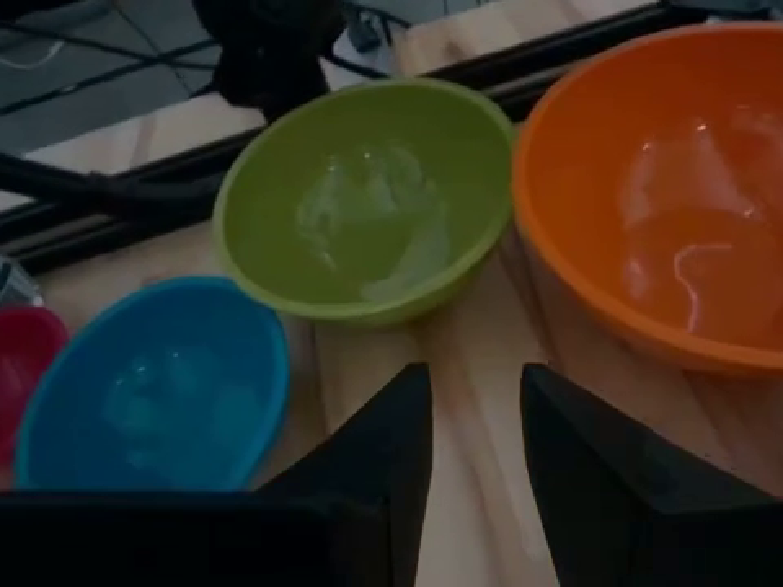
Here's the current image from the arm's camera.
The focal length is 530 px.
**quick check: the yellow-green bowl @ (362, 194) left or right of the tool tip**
Left.

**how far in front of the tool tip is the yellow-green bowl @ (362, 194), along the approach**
29.8 centimeters.

